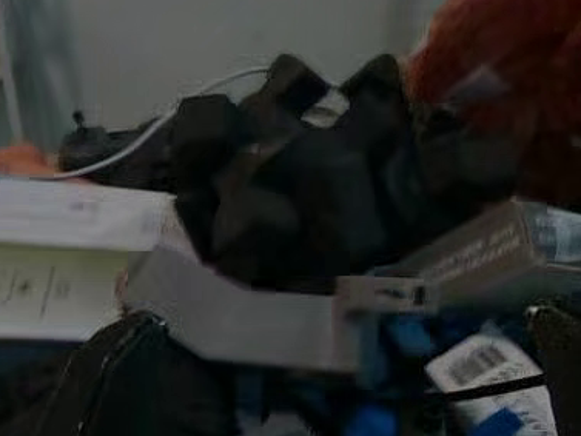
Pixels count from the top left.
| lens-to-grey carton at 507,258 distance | 8.5 inches |
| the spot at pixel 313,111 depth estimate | 11.3 inches |
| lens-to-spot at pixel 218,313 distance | 8.8 inches |
